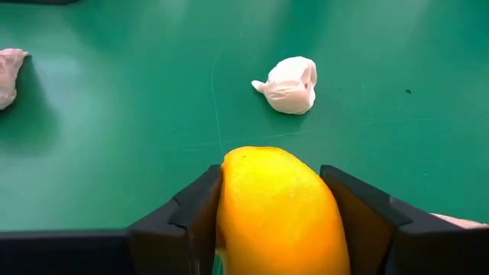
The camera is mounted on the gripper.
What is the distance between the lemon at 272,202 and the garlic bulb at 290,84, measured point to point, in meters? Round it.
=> 0.08
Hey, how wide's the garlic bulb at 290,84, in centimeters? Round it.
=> 4
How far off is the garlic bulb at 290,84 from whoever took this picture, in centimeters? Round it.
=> 14
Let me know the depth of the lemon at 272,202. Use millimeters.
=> 82
